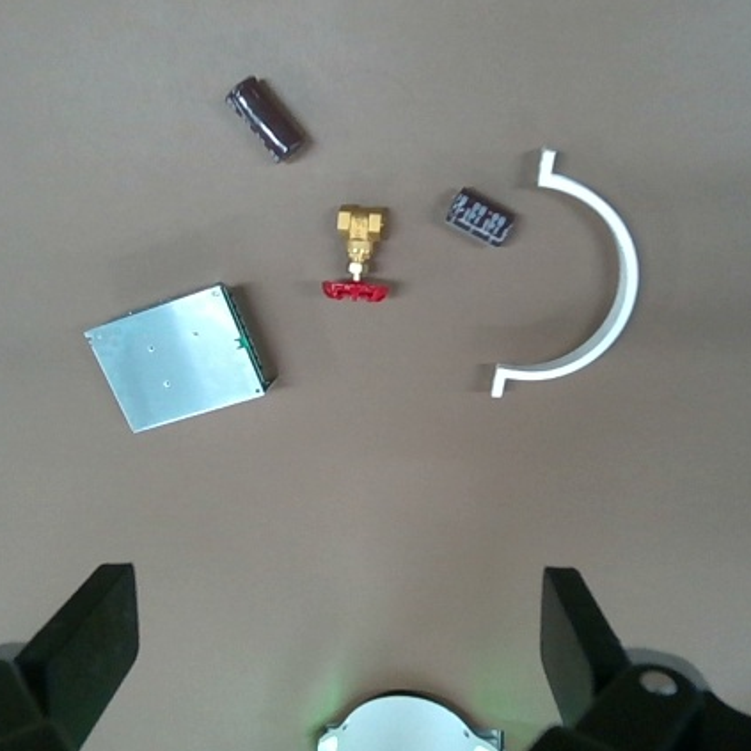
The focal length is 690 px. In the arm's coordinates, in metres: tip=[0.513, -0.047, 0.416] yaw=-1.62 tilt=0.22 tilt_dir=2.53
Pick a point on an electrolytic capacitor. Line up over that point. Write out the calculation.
Electrolytic capacitor: pixel (252, 98)
Going straight down, the gripper lands at: (429, 282)
Offset right in the picture: about -0.130 m
Offset up in the picture: about 0.144 m
Picture right, in the arm's axes = (cos(yaw), sin(yaw)) = (cos(-1.62), sin(-1.62)) = (-0.049, -0.999)
Picture up, in the arm's axes = (-sin(yaw), cos(yaw)) = (0.999, -0.049)
Move = offset right * picture right + offset up * picture up = -0.130 * (-0.049, -0.999) + 0.144 * (0.999, -0.049) = (0.150, 0.123) m
New position = tip + move = (0.513, -0.047) + (0.150, 0.123) = (0.663, 0.076) m
Length of the move = sqrt(0.150^2 + 0.123^2) = 0.194 m
Lined up before moving (within 0.02 m)? 0.194 >= 0.02, so no
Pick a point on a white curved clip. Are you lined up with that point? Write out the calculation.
White curved clip: pixel (602, 338)
Going straight down, the gripper lands at: (429, 282)
Offset right in the picture: about 0.137 m
Offset up in the picture: about -0.040 m
Picture right, in the arm's axes = (cos(yaw), sin(yaw)) = (cos(-1.62), sin(-1.62)) = (-0.049, -0.999)
Picture up, in the arm's axes = (-sin(yaw), cos(yaw)) = (0.999, -0.049)
Move = offset right * picture right + offset up * picture up = 0.137 * (-0.049, -0.999) + (-0.040) * (0.999, -0.049) = (-0.047, -0.135) m
New position = tip + move = (0.513, -0.047) + (-0.047, -0.135) = (0.466, -0.182) m
Length of the move = sqrt((-0.047)^2 + (-0.135)^2) = 0.143 m
Lined up (within 0.02 m)? 0.143 >= 0.02, so no
